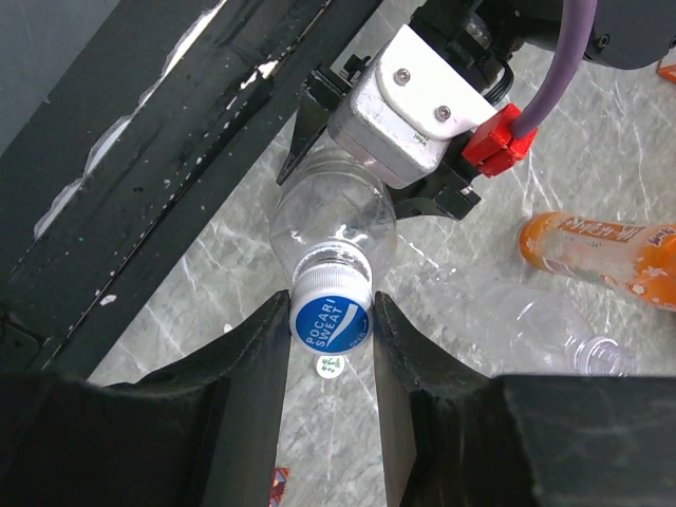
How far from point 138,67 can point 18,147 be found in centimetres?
11.0

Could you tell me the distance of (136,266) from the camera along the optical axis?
36.2cm

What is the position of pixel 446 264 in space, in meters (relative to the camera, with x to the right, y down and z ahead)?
(0.107, 0.014, 0.444)

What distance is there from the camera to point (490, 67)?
21.7cm

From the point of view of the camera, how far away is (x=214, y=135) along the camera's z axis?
35.6cm

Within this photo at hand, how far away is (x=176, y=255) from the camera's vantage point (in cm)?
37.1

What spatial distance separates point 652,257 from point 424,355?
1.004 ft

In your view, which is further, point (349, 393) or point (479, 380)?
point (349, 393)

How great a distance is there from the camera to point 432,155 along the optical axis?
0.15m

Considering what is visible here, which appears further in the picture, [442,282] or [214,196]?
[442,282]

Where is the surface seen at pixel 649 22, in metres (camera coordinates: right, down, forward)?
(0.113, -0.085, 0.153)

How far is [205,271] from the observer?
376mm

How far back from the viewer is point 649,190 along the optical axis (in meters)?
0.51

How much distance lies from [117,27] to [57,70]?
0.06 metres

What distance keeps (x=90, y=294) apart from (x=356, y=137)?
306 millimetres

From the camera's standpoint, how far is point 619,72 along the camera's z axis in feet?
1.51

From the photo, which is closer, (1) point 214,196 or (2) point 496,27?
(2) point 496,27

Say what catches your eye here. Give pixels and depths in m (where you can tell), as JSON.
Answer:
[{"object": "blue cap", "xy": [330, 320], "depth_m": 0.135}, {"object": "clear bottle", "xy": [333, 217]}]
